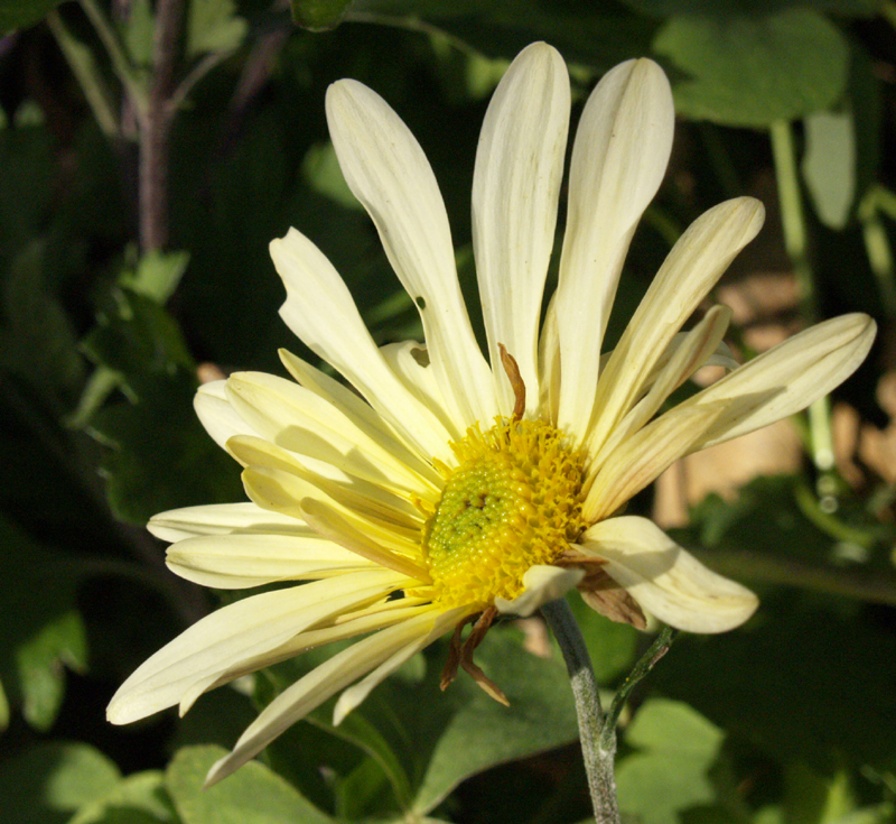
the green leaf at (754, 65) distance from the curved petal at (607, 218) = 7 centimetres
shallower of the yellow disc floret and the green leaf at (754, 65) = the yellow disc floret
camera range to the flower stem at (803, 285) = 22 centimetres
